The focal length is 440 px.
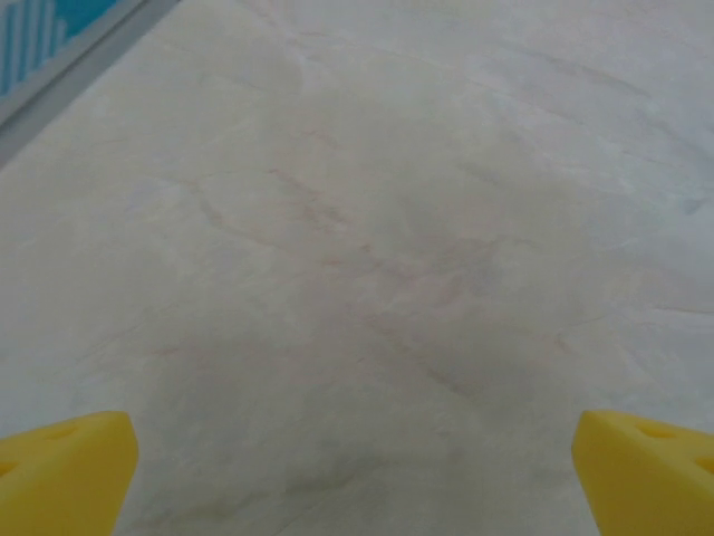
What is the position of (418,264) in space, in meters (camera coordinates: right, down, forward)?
(0.025, -0.002, 0.160)

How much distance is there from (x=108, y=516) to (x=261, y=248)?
0.095 metres

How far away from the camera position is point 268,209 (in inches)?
6.58

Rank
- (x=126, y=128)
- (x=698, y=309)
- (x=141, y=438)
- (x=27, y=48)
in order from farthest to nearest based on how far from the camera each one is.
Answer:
(x=27, y=48) > (x=126, y=128) > (x=698, y=309) > (x=141, y=438)

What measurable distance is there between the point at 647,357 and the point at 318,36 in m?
0.195

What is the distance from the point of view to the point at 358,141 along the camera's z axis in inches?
7.21

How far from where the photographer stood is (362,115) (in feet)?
0.622

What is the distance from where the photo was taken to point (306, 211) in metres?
0.167

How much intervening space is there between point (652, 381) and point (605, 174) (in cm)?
8.5

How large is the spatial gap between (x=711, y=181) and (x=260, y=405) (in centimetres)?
20.0

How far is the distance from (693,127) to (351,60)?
15.7 centimetres

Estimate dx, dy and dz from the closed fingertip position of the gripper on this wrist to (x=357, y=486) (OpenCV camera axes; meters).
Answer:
(0.001, 0.028, 0.035)

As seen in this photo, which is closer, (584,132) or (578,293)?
(578,293)

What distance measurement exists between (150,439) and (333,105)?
14.7 centimetres

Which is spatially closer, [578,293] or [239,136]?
[578,293]

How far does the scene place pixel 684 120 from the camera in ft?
0.641

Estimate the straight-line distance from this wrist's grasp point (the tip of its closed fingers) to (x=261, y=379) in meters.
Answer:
0.055

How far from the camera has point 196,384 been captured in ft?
0.454

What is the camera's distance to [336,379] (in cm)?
14.1

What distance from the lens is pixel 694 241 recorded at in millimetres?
168

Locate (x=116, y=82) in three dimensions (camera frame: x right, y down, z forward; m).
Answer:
(-0.104, -0.083, 0.193)

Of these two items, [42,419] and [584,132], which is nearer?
[42,419]

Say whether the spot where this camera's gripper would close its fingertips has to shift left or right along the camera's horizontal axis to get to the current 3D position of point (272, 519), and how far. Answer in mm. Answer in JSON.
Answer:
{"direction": "left", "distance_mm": 23}

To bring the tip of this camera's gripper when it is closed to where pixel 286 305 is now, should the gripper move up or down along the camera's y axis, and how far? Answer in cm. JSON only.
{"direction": "up", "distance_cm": 2.3}

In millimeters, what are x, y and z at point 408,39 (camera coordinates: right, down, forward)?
(28, -112, 212)

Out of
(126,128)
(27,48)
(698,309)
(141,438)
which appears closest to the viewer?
(141,438)

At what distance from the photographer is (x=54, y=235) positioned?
15.9 cm
